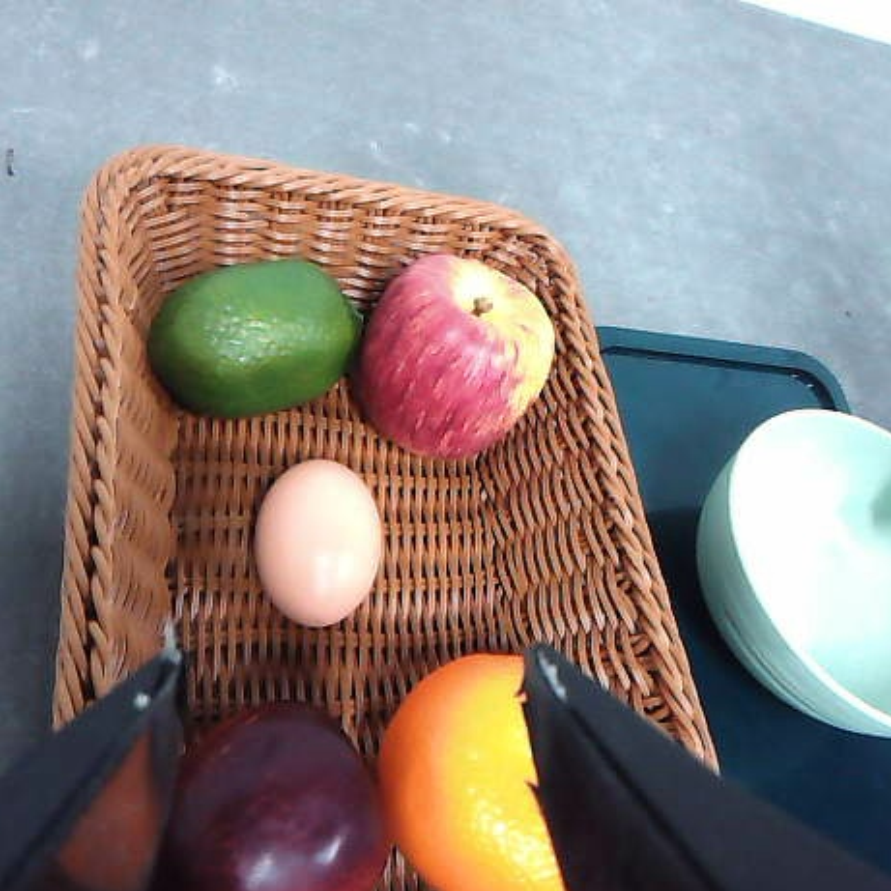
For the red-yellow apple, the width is seven centimetres.
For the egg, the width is four centimetres.
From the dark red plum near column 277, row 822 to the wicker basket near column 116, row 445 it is twelve centimetres.
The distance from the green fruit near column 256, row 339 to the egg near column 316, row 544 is seven centimetres.
